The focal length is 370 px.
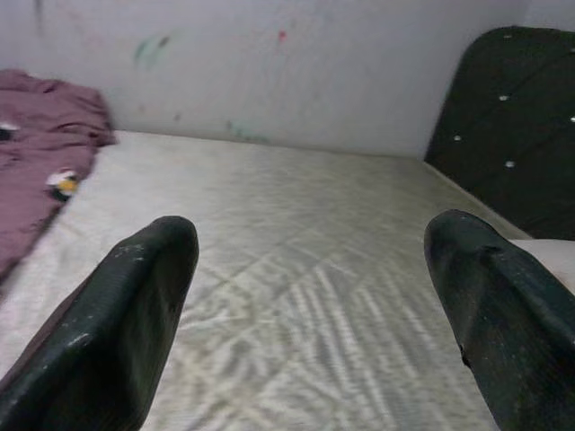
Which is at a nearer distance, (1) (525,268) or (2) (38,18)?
(1) (525,268)

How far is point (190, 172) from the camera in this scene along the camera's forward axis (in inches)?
39.88

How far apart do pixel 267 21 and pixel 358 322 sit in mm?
976

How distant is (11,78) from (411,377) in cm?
124.7

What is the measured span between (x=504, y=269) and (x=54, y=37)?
131.4cm

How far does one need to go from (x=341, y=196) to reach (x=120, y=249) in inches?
39.75

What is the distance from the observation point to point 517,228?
1.089 meters

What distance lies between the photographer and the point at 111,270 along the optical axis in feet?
0.223

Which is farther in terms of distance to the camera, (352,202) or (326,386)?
(352,202)

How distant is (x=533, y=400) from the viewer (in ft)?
0.206

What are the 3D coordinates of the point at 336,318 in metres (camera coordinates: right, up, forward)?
(0.081, -0.176, 0.632)

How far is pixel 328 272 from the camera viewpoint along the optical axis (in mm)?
741

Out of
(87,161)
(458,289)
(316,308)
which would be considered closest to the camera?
(458,289)

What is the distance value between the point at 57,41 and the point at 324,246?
0.969m

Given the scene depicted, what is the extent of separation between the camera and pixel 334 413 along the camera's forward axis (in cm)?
47.7

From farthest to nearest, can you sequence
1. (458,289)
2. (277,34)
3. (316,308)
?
(277,34), (316,308), (458,289)

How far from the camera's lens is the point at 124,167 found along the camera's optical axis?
96.6 cm

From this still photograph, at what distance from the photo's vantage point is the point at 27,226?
0.662 meters

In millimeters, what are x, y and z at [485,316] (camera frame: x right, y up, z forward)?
(40, -21, 75)

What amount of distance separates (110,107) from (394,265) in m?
1.000

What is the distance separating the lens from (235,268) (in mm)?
696

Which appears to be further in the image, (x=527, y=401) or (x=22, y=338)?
(x=22, y=338)

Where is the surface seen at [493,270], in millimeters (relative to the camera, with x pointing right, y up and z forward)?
(41, -11, 73)
